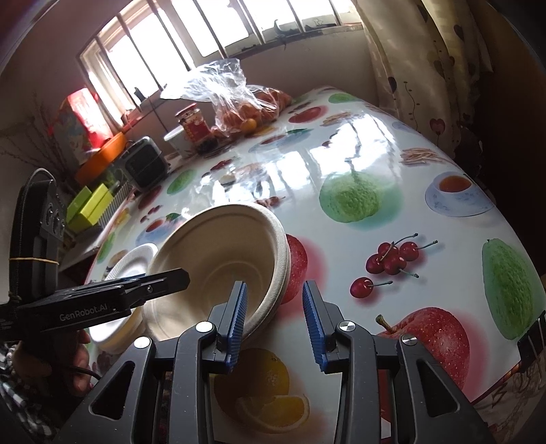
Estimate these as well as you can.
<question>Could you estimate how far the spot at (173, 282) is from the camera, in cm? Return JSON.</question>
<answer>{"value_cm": 15.1}</answer>
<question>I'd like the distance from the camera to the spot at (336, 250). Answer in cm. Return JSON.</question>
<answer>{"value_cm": 18.1}</answer>
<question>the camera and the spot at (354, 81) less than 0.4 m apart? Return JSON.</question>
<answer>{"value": false}</answer>
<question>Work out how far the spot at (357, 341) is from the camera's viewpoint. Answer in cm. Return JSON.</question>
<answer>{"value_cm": 6.6}</answer>
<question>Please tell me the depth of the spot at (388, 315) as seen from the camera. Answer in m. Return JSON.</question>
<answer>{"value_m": 0.127}</answer>
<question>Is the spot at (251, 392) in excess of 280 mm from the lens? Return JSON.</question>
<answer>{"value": false}</answer>
